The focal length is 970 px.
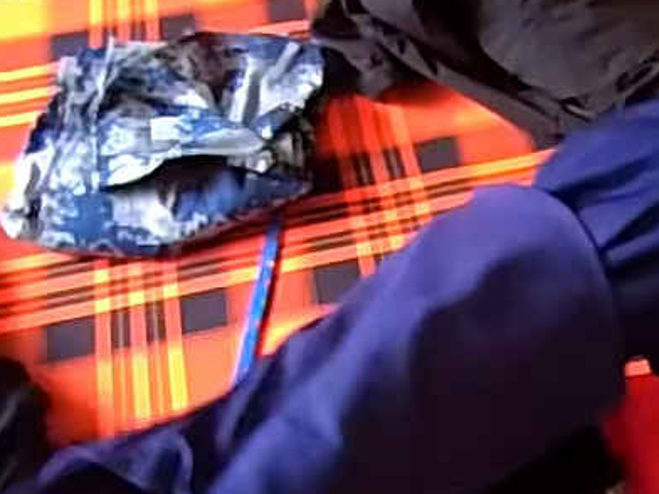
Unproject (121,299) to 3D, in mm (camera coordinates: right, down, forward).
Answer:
(-183, 46, 924)

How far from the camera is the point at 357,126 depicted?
3.214 ft

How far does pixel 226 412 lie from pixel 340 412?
0.054 m

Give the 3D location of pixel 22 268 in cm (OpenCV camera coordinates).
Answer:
(-27.6, 1.7, 95.4)

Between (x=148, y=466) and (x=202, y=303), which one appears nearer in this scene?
(x=148, y=466)

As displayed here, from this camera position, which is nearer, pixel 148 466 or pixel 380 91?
pixel 148 466

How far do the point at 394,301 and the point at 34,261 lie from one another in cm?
61.5

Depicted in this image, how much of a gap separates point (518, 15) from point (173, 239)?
376 millimetres

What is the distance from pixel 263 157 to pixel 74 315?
224 mm

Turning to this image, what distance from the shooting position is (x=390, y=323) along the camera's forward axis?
411 mm

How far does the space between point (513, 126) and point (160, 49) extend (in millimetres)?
355

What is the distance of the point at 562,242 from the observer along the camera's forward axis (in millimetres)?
411

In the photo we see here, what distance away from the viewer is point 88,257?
3.071ft

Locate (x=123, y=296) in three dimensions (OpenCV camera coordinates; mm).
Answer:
(-182, 43, 926)

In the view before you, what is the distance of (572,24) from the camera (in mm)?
839

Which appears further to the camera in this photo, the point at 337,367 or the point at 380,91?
the point at 380,91

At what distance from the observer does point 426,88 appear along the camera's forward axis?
975 millimetres

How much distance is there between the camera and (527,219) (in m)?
0.425

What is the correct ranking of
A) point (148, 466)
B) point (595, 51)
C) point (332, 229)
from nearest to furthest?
point (148, 466) → point (595, 51) → point (332, 229)

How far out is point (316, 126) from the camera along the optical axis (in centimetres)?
98.7

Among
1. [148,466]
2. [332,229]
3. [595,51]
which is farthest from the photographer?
[332,229]

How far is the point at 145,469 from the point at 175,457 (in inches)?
0.49

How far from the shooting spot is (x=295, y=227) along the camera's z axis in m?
0.927
